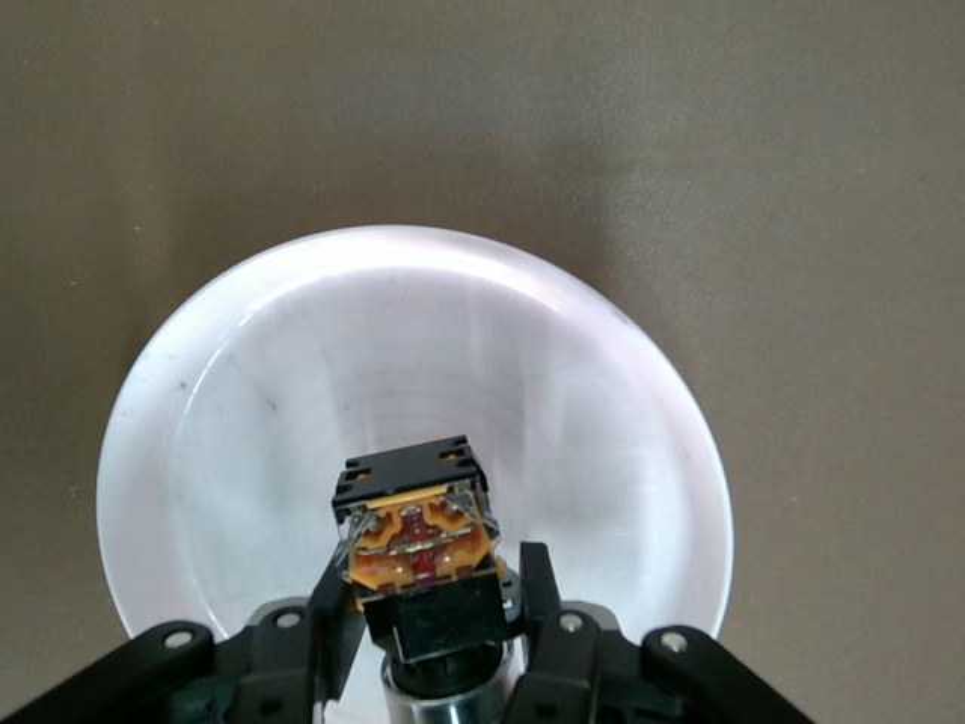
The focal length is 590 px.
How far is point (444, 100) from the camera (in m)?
0.159
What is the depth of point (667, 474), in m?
0.168
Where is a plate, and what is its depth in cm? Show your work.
Location: (347, 343)
Edge pixels: (108, 431), (709, 433)
Size in the image = √((709 − 108)² + (433 − 431)²) = 601 px
Physical size ≈ 17.0 cm
Depth = focal length × physical size / size in the image = 590 × 17.0 / 601 = 16.7 cm
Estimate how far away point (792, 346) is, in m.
0.166
